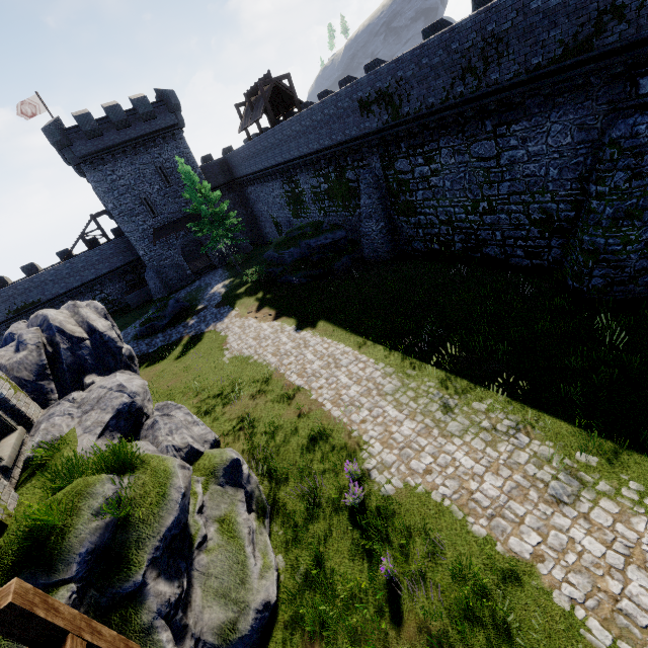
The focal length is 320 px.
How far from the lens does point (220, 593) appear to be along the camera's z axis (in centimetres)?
686

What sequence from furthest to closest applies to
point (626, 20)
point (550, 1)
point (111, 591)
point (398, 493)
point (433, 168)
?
1. point (433, 168)
2. point (550, 1)
3. point (626, 20)
4. point (398, 493)
5. point (111, 591)

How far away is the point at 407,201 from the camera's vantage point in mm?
19781

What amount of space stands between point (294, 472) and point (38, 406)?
825 cm

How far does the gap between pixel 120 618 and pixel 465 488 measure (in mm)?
7435

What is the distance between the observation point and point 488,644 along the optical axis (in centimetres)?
571

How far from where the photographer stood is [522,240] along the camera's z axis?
15.4m

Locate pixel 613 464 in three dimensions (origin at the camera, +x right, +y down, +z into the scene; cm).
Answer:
(659, 320, 738)

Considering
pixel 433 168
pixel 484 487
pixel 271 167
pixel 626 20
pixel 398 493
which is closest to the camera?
pixel 484 487

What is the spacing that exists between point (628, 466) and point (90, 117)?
40.4 m

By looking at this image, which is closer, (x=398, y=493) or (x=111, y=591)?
(x=111, y=591)

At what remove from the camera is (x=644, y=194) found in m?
10.3

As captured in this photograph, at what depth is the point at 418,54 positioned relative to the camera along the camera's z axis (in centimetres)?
1408

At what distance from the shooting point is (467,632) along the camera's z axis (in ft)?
19.4

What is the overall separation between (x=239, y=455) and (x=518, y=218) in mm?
15460

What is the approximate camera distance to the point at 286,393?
1358cm

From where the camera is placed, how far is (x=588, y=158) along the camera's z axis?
11797 mm

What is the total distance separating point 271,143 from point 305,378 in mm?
22609

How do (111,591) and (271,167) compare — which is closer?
(111,591)

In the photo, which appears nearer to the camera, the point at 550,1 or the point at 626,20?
the point at 626,20

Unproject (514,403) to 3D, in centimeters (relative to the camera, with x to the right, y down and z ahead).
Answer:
(563, 234, 955)

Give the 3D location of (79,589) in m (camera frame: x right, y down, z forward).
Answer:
(-4.10, 4.45, 5.43)

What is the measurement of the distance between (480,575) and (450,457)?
2.86 m
